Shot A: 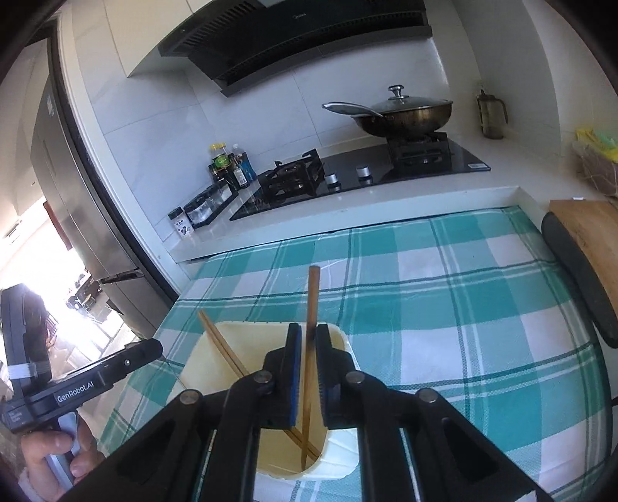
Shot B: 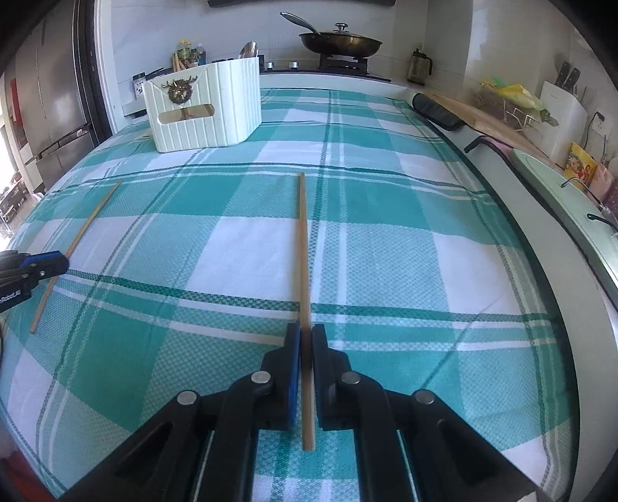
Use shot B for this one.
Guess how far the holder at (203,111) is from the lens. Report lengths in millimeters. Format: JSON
{"value_mm": 256}

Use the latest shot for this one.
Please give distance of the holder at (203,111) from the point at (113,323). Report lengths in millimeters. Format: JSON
{"value_mm": 273}

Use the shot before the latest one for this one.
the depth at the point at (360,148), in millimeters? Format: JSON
{"value_mm": 864}

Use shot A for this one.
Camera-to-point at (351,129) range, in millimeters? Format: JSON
{"value_mm": 853}

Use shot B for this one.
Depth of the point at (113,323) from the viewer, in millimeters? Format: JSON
{"value_mm": 116}

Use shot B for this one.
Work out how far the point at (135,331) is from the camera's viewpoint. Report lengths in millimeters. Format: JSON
{"value_mm": 115}

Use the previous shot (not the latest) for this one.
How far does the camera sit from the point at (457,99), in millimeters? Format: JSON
{"value_mm": 616}

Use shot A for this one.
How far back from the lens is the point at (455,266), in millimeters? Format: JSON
{"value_mm": 328}

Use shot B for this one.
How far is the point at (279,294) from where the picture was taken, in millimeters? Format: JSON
{"value_mm": 143}

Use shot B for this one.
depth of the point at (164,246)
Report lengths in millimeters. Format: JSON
{"value_mm": 166}

